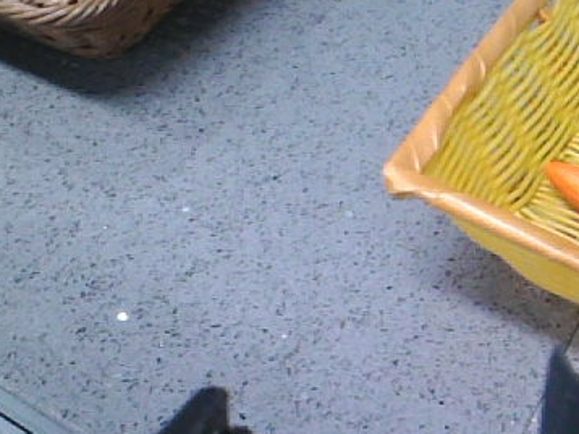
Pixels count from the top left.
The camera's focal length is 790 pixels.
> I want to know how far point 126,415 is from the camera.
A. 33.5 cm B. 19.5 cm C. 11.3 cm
A. 33.5 cm
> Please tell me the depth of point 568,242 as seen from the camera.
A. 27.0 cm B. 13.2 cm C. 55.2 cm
A. 27.0 cm
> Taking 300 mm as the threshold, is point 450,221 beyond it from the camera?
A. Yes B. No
A. Yes
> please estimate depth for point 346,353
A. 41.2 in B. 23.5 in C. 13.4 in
C. 13.4 in
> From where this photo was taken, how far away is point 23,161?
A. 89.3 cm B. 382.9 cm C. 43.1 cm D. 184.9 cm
C. 43.1 cm
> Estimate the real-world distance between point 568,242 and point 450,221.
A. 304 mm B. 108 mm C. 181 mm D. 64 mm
B. 108 mm
